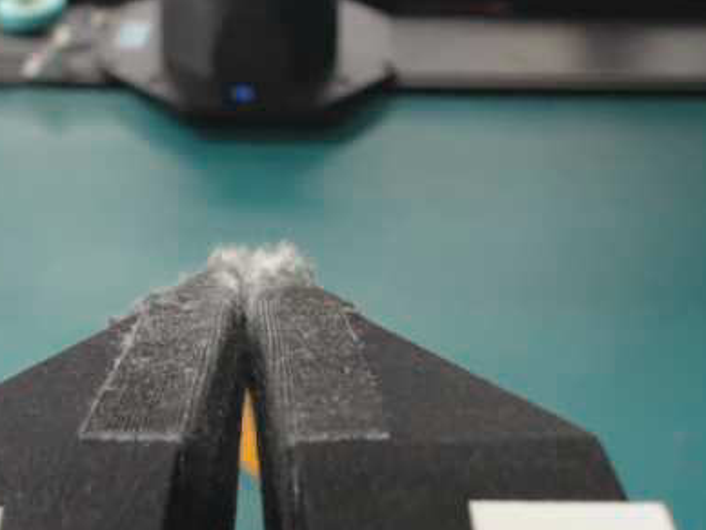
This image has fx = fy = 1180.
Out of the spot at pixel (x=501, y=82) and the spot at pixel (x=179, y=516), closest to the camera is the spot at pixel (x=179, y=516).
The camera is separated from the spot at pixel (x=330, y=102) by 77.0 cm.
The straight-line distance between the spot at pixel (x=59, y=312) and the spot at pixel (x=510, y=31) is 44.8 cm.
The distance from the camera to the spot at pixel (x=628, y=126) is 80.2 cm.
